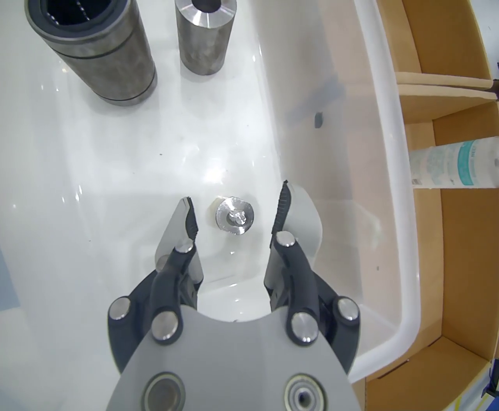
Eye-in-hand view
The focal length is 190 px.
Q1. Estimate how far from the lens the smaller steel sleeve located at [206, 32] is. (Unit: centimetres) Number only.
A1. 11.2

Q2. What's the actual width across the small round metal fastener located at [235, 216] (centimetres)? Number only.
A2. 2.5

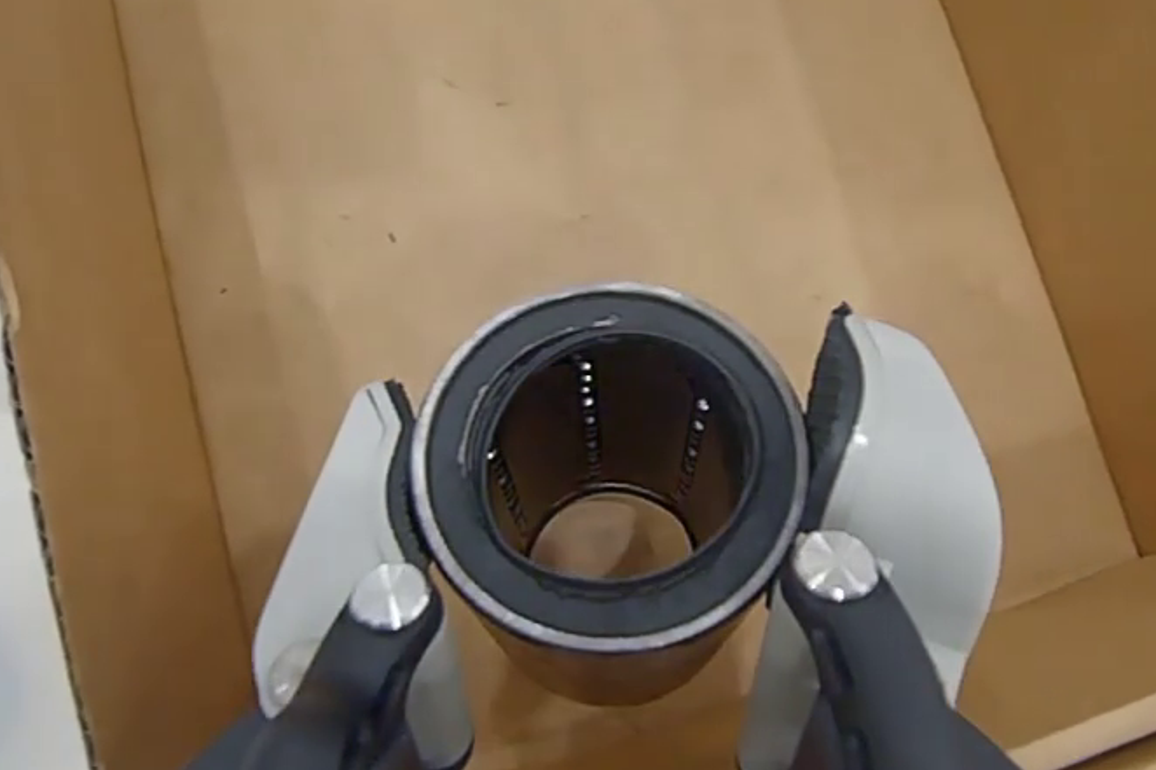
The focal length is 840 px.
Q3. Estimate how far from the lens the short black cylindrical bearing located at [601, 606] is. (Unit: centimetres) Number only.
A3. 9.8

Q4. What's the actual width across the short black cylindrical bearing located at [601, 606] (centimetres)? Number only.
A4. 4.8

